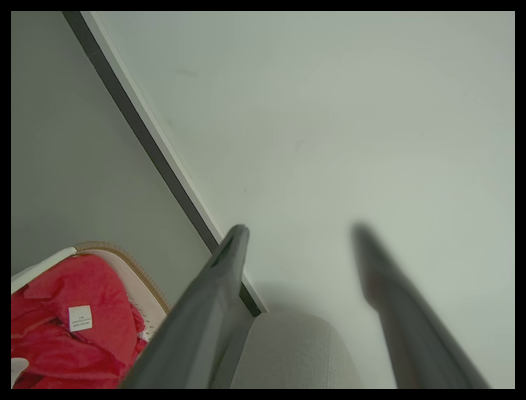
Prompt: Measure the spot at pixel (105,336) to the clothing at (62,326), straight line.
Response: I'd say 0.054 m.

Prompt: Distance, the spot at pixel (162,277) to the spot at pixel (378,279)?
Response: They're about 0.635 m apart.

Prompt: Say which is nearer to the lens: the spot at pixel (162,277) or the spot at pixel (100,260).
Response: the spot at pixel (100,260)

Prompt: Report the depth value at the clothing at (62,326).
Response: Roughly 0.344 m.

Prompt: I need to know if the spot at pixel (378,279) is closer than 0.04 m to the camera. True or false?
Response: False.

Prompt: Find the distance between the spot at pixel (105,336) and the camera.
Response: The depth is 0.371 m.

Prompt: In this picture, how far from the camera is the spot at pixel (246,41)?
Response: Somewhere near 0.487 m.

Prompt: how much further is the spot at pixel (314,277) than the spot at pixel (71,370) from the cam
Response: About 0.411 m.

